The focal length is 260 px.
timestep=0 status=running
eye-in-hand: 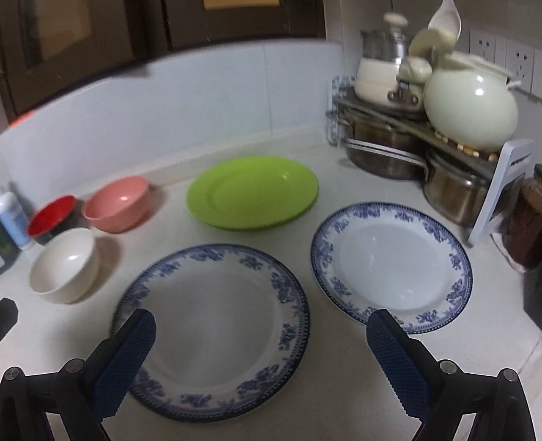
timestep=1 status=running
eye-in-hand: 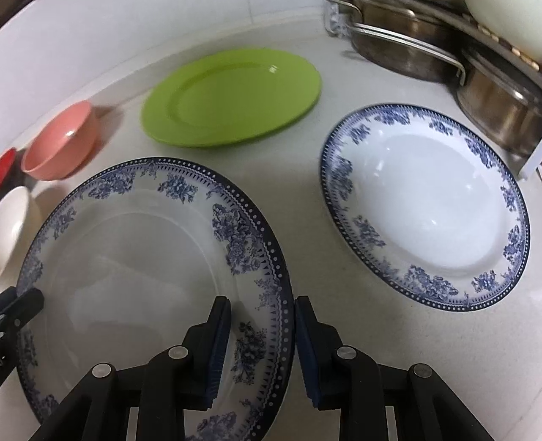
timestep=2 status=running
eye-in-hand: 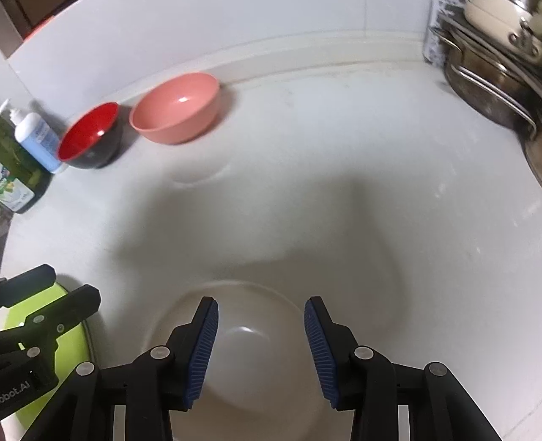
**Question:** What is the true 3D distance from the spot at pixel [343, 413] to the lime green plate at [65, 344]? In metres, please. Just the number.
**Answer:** 0.284

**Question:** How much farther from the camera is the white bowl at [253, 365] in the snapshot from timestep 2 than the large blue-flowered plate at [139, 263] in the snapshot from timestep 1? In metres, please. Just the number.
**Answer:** 0.045

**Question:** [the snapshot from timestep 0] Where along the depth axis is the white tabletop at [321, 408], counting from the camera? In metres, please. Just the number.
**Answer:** 0.178

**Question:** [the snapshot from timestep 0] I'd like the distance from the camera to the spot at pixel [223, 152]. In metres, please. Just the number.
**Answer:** 0.506

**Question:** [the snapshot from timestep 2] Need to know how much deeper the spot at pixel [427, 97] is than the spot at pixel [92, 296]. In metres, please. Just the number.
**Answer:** 0.205

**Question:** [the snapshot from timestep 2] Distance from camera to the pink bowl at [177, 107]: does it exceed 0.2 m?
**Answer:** yes

